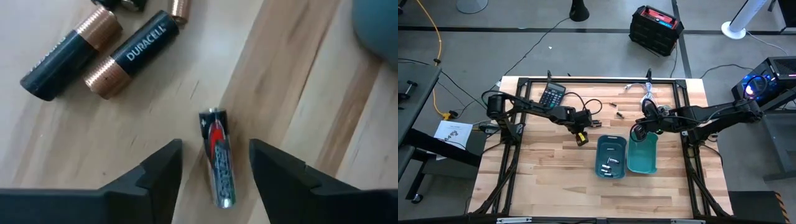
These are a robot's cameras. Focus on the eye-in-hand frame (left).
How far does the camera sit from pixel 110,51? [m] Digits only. 0.086
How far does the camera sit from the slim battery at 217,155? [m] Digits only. 0.086
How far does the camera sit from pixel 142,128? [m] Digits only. 0.088
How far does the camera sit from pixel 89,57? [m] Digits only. 0.082
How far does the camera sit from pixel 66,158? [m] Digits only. 0.084
